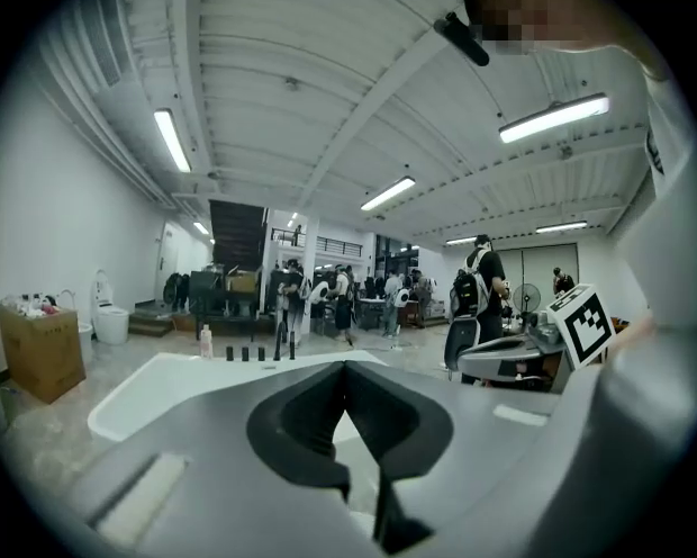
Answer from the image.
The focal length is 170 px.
Q: Which is further into the scene, the surface at column 395, row 279 or the surface at column 445, row 134?
A: The surface at column 395, row 279
Q: Tell me the distance from the viewpoint to the surface at column 431, row 345. (Unit: meters) No need to be exact.
A: 3.2 m
Q: Work out how far the surface at column 216, row 347 is from the camera's viewpoint. (Unit: meters) No need to be exact.
A: 2.2 m
Q: Let me know the depth of the surface at column 266, row 152. (Unit: meters) No need to be exact.
A: 2.0 m
Q: Check whether the distance from the camera to the surface at column 191, row 312 is below 1 m.
A: Nope
